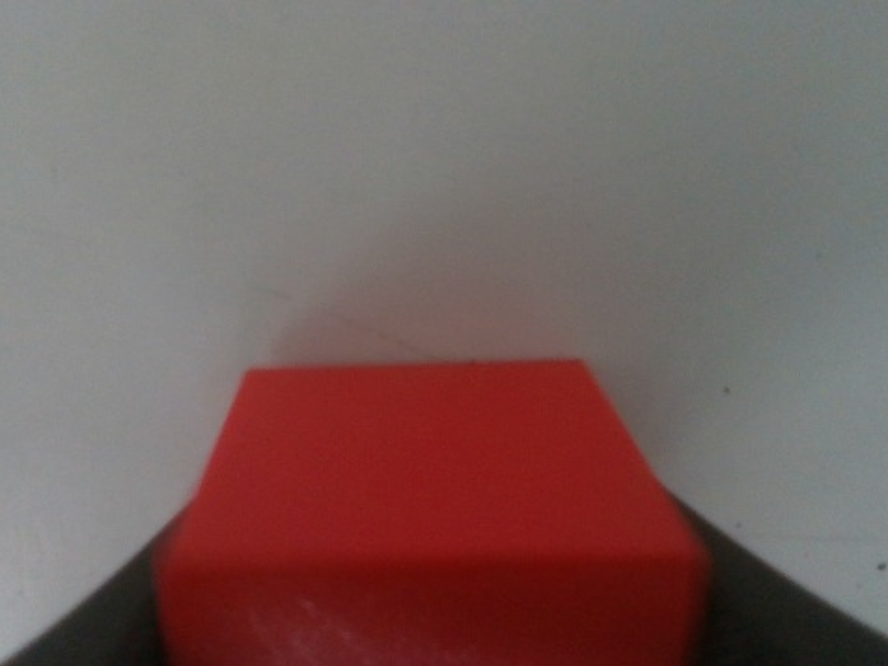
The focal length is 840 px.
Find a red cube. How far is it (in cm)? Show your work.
Position in the image: (430, 525)
Edge pixels: (183, 516), (678, 516)
Span in pixels = 678 − 183 = 495 px
Physical span ≈ 5.1 cm
Distance from the camera = focal length × physical span ÷ span in pixels = 840 × 5.1 ÷ 495 = 8.7 cm
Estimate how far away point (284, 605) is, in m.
0.080
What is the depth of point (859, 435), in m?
0.129
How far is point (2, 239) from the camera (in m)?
0.118
